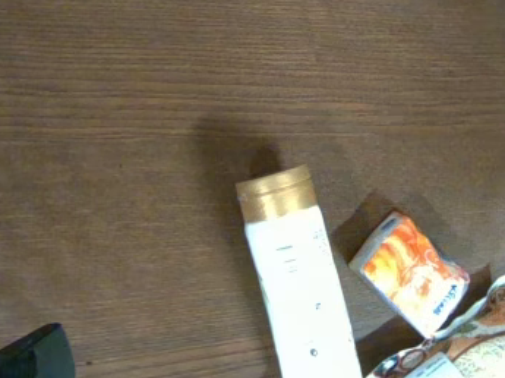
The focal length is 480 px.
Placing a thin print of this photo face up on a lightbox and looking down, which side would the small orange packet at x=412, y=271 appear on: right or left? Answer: Right
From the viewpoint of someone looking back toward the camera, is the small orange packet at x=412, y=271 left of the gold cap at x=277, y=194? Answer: Yes
